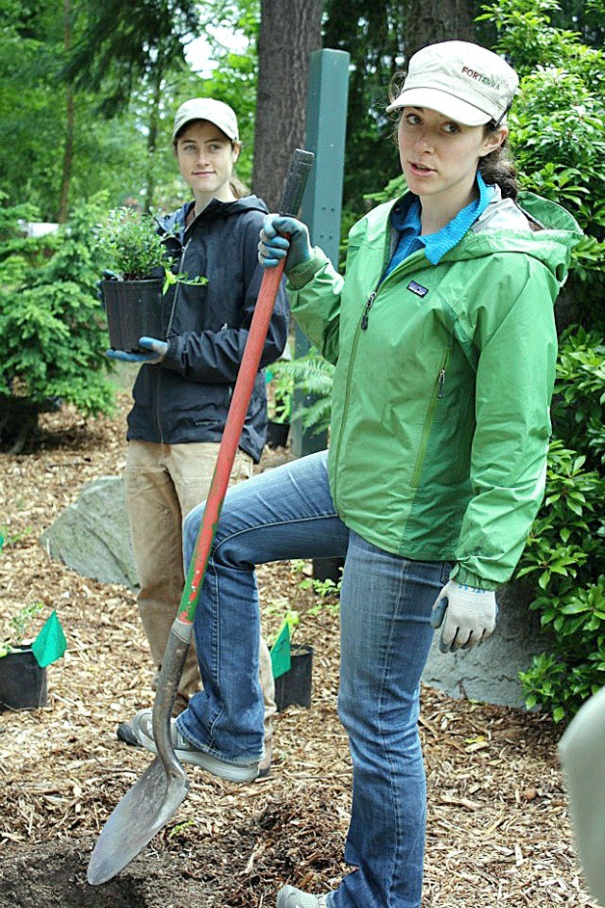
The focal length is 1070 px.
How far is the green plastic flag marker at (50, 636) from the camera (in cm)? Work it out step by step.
Edges: (55, 611), (41, 667)
Real size across the line of sight ≈ 21.4 cm
Size in the image = √((55 − 41)² + (667 − 611)²) = 58 px
Distance from the camera = focal length × real size ÷ size in the image = 1070 × 21.4 ÷ 58 = 394.8 cm
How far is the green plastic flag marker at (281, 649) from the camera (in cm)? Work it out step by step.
Edges: (284, 620), (284, 674)
Real size across the line of sight ≈ 19.5 cm
Size in the image = 674 − 620 = 54 px
Distance from the camera = focal length × real size ÷ size in the image = 1070 × 19.5 ÷ 54 = 386.4 cm
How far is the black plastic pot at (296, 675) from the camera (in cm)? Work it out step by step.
Edges: (295, 644), (292, 706)
Real size across the line of sight ≈ 24.1 cm
Size in the image = √((295 − 292)² + (706 − 644)²) = 62 px
Distance from the camera = focal length × real size ÷ size in the image = 1070 × 24.1 ÷ 62 = 415.9 cm
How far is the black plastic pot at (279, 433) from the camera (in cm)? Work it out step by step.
Edges: (275, 421), (275, 449)
Real size across the line of sight ≈ 18.2 cm
Size in the image = 449 − 421 = 28 px
Distance from the camera = focal length × real size ÷ size in the image = 1070 × 18.2 ÷ 28 = 695.5 cm
